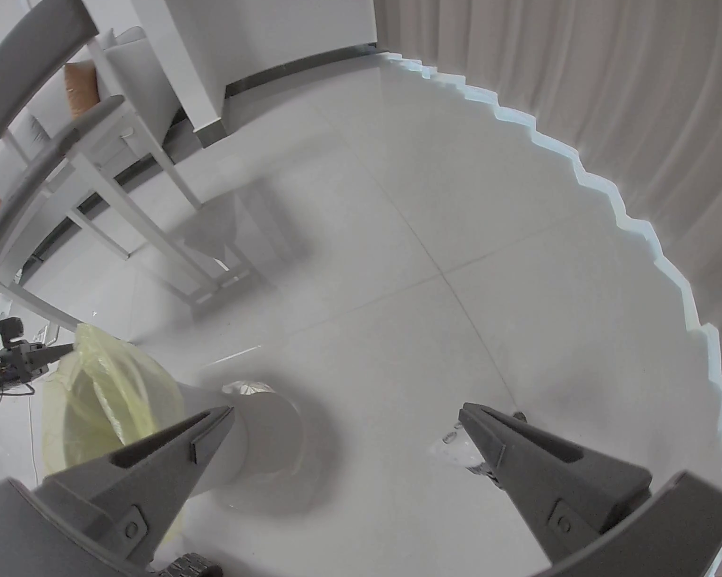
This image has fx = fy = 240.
Is the spot at pixel (495, 87) more in the foreground than the spot at pixel (236, 457)?
no
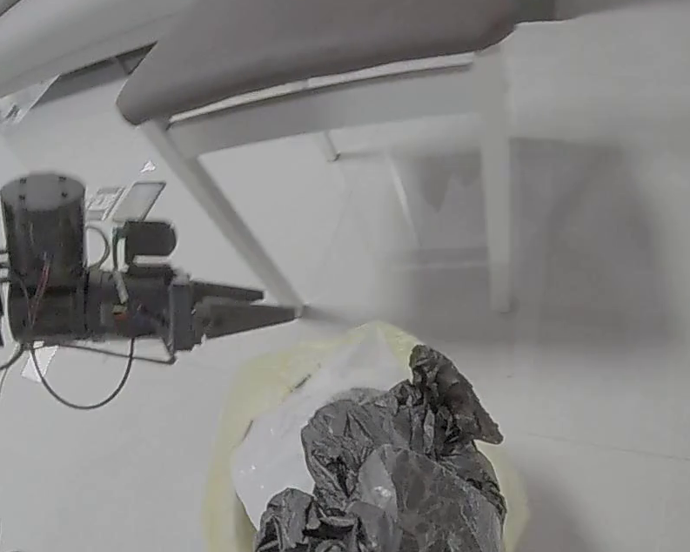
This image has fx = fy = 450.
Is the spot at pixel (227, 524) more in the foreground than the spot at pixel (612, 279)?
yes
